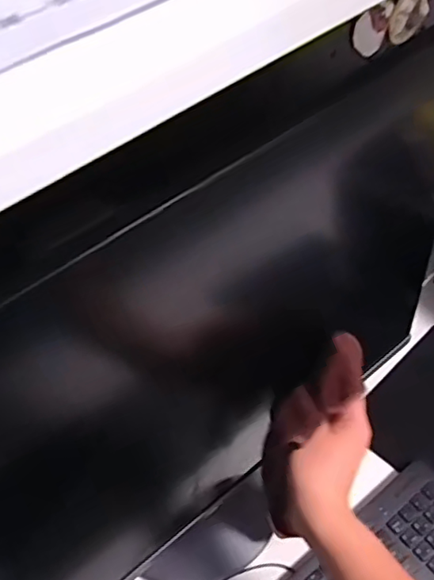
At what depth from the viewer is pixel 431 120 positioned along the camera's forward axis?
2.250 ft

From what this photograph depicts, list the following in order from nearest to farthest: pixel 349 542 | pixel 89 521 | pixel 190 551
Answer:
pixel 349 542 → pixel 190 551 → pixel 89 521

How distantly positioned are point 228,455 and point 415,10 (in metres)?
0.483

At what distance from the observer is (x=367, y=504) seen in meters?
0.574

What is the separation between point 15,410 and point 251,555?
29.3 cm

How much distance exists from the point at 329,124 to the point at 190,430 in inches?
16.35

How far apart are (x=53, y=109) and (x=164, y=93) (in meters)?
0.035

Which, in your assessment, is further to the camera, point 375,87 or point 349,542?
point 375,87

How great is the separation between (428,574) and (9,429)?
1.513 feet

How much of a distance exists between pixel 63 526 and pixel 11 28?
0.539 meters

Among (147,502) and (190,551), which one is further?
(147,502)

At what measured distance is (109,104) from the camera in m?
0.198

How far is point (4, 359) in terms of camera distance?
618mm

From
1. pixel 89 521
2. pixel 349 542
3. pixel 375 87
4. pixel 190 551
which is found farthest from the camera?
pixel 375 87

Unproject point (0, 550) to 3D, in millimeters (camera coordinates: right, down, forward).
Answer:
(-223, 272, 577)

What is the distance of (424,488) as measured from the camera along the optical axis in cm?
58.3

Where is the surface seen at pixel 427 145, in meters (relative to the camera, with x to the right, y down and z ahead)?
(0.248, -0.160, 0.695)

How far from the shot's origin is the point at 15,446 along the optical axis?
0.612m

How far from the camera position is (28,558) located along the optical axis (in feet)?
1.918

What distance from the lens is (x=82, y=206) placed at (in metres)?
0.613

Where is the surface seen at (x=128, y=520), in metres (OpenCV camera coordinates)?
(-0.100, 0.264, 0.628)

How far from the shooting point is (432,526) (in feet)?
1.823
